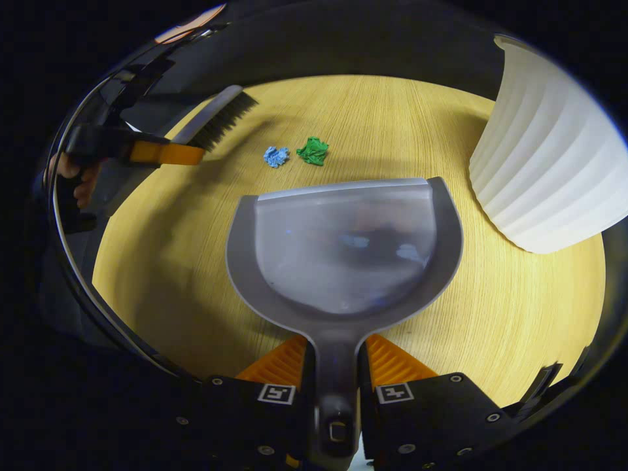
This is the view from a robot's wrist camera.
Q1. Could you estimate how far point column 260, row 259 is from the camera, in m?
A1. roughly 0.183 m

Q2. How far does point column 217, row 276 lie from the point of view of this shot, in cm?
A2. roughly 20.5 cm

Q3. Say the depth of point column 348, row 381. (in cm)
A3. roughly 9.0 cm

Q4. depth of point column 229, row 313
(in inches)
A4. roughly 7.3 in

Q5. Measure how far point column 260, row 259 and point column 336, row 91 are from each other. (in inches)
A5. roughly 15.1 in

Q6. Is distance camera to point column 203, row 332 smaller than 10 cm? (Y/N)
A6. N

